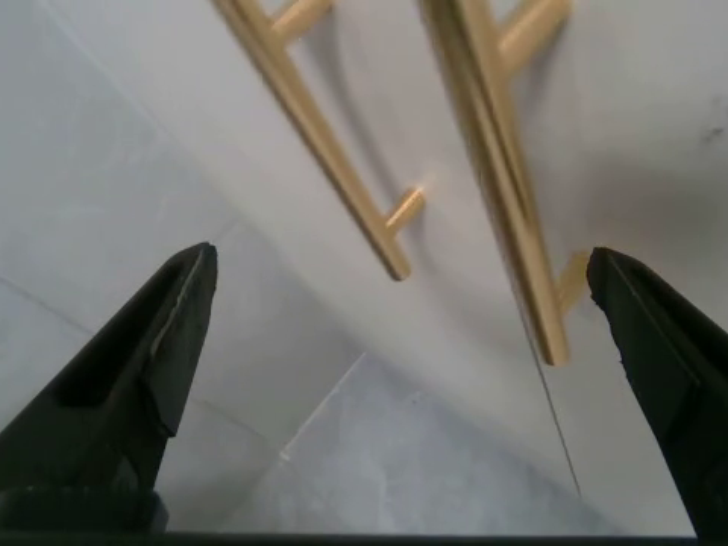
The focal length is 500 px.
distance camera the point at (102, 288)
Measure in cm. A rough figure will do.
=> The camera is 52 centimetres from the point at (102, 288).
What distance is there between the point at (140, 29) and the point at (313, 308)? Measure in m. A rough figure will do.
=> Estimated: 0.48 metres.
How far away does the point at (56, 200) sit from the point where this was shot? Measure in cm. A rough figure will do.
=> Depth: 46 centimetres.
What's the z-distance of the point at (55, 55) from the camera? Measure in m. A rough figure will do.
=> Estimated at 0.41 metres.
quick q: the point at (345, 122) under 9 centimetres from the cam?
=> No
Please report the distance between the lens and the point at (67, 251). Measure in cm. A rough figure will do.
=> Maybe 49 centimetres.
